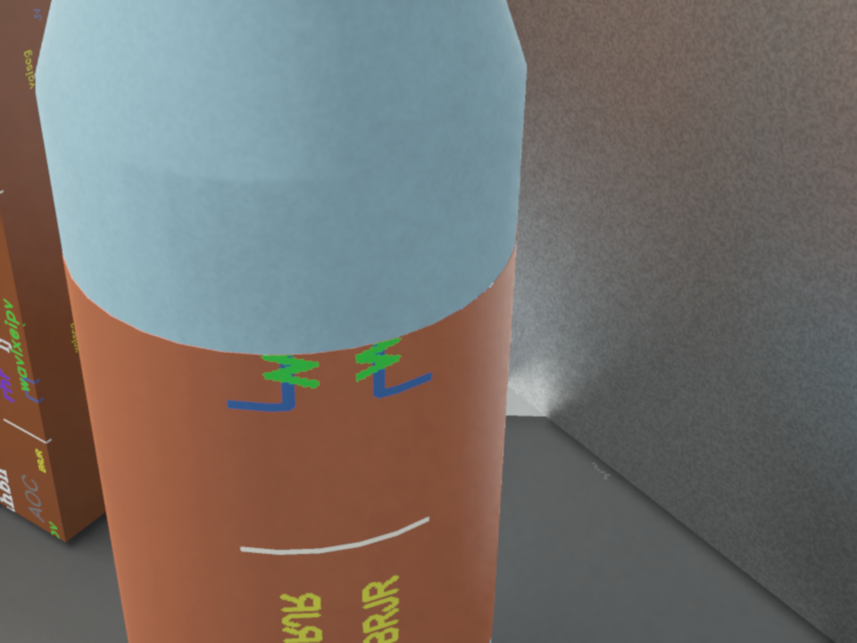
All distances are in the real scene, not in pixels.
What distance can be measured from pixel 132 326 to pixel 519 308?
17.0 centimetres

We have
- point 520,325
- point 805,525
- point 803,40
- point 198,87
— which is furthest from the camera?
point 520,325

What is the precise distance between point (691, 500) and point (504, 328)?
0.13 metres

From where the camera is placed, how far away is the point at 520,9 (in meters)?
0.28

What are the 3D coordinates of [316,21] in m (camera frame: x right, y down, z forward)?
(-0.012, -0.031, 0.137)

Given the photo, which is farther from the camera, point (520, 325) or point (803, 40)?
point (520, 325)

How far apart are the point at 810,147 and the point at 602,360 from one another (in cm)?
8.4

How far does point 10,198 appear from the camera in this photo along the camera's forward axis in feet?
0.78

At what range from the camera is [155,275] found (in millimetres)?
151

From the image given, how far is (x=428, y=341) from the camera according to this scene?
16.0 cm

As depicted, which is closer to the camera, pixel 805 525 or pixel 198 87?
pixel 198 87

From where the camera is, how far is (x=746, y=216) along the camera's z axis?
0.25 m

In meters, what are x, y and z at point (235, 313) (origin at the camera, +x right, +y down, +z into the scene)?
(-0.022, -0.001, 0.150)

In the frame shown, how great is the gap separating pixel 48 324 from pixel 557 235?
4.36 inches

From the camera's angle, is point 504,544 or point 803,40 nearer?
point 803,40

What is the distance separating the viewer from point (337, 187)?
5.59 inches

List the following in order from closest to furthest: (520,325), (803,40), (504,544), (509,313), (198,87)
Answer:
(198,87)
(509,313)
(803,40)
(504,544)
(520,325)

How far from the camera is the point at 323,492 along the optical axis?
0.17 meters

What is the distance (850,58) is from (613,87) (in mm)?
58

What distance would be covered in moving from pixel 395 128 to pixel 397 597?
71 mm

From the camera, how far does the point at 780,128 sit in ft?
0.76

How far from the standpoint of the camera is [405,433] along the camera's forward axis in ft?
0.54

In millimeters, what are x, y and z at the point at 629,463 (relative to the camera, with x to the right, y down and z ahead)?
(46, 32, 303)
